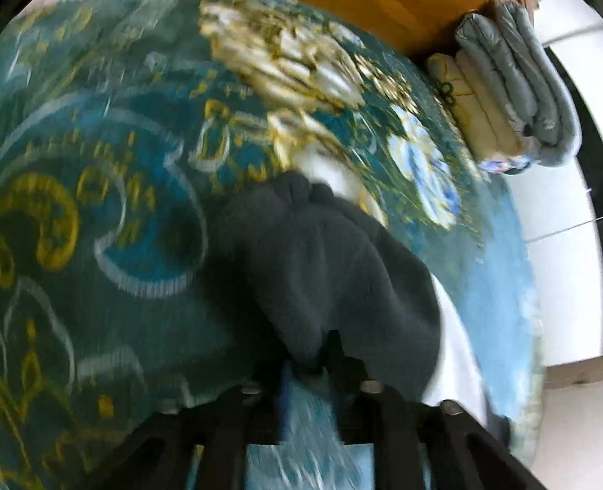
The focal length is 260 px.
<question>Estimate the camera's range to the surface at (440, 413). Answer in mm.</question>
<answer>About 58 mm.</answer>
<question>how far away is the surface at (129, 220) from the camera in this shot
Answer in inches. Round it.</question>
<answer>About 4 in.</answer>
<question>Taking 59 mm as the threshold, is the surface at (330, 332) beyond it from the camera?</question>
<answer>Yes.</answer>
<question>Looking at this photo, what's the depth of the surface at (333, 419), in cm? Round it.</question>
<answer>About 12 cm.</answer>
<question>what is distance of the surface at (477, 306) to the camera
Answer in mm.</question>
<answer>About 297 mm.</answer>
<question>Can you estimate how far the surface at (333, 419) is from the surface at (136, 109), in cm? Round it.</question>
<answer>About 20 cm.</answer>
